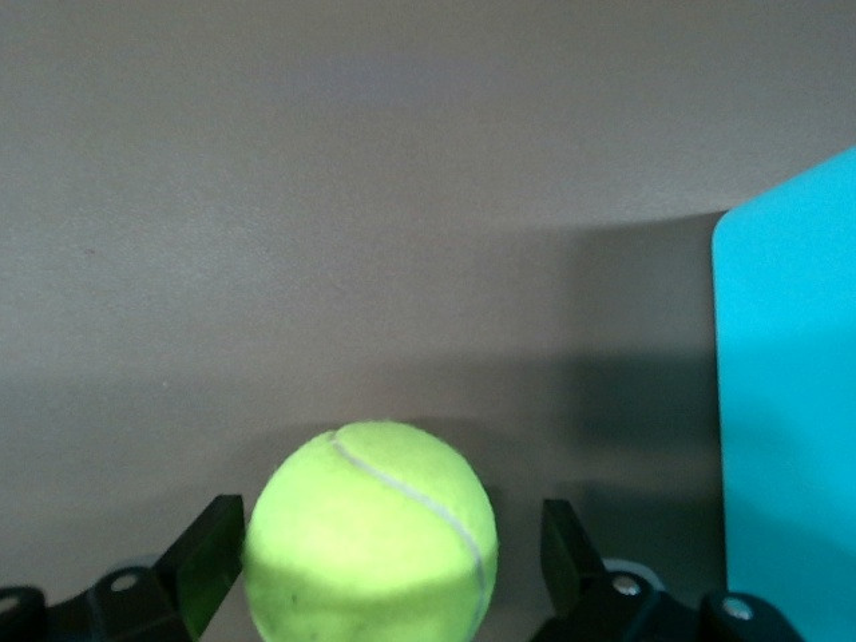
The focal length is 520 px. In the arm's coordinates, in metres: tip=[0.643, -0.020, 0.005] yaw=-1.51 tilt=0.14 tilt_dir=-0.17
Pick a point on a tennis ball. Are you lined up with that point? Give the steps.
Tennis ball: pixel (369, 547)
Spot straight below the gripper: (397, 511)
Offset right in the image ≈ -0.005 m
Offset up in the image ≈ 0.007 m, ignoring height (the point only appears below the landing spot because of the viewpoint)
Image right, in the arm's axes = (cos(yaw), sin(yaw)) = (cos(-1.51), sin(-1.51)) = (0.061, -0.998)
Image up, in the arm's axes = (-sin(yaw), cos(yaw)) = (0.998, 0.061)
Move = offset right × image right + offset up × image up = -0.005 × (0.061, -0.998) + 0.007 × (0.998, 0.061) = (0.007, 0.005) m
Goal = tip + move = (0.643, -0.020) + (0.007, 0.005) = (0.650, -0.015) m
Distance to move = √(0.007² + 0.005²) = 0.009 m
Lined up (within 0.02 m)? 0.009 < 0.02, so yes
